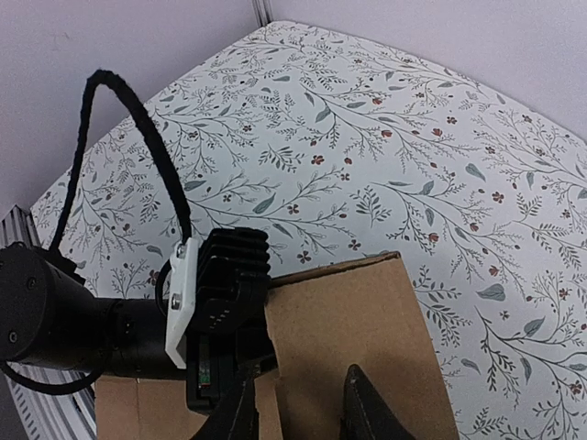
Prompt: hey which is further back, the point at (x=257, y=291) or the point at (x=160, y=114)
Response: the point at (x=160, y=114)

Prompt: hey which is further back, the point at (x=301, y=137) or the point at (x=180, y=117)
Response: the point at (x=180, y=117)

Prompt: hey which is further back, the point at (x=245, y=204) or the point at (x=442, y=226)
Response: the point at (x=245, y=204)

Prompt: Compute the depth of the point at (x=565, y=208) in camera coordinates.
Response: 302 millimetres

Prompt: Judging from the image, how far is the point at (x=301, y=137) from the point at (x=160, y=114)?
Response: 282 millimetres

